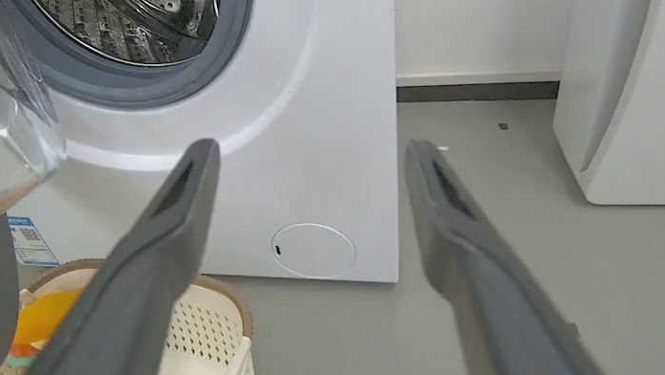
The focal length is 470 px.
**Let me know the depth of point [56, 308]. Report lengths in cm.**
Approx. 53.3 centimetres.

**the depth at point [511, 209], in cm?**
Approx. 80.2 centimetres.

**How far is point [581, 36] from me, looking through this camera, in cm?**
Approx. 71.7 centimetres.

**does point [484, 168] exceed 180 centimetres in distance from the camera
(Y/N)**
N.

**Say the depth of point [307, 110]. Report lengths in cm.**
Approx. 49.5 centimetres.

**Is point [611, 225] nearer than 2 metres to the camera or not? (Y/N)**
Y.

